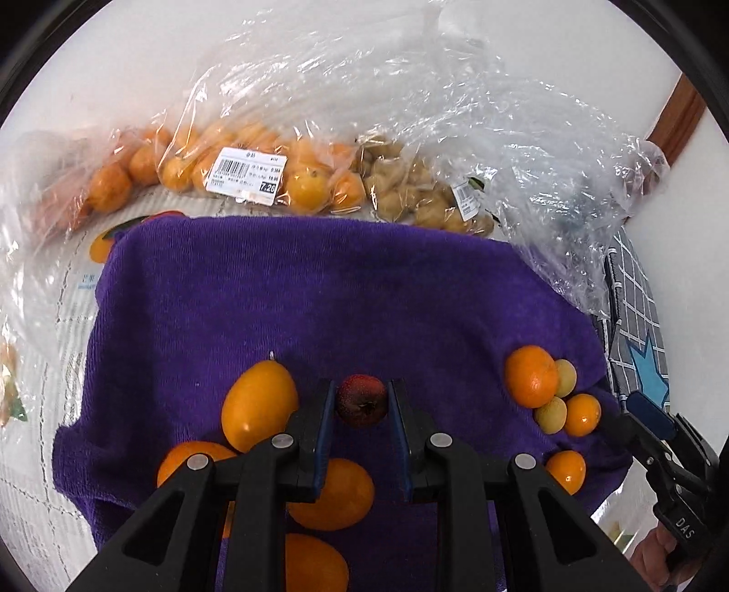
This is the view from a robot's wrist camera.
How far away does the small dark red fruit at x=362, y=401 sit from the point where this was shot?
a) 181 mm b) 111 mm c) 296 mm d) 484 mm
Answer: b
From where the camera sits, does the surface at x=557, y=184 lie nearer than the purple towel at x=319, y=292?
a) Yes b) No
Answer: b
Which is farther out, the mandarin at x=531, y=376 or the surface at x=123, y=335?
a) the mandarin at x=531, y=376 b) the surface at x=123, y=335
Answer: a
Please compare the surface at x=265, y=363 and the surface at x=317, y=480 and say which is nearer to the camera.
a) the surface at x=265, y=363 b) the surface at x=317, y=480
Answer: b
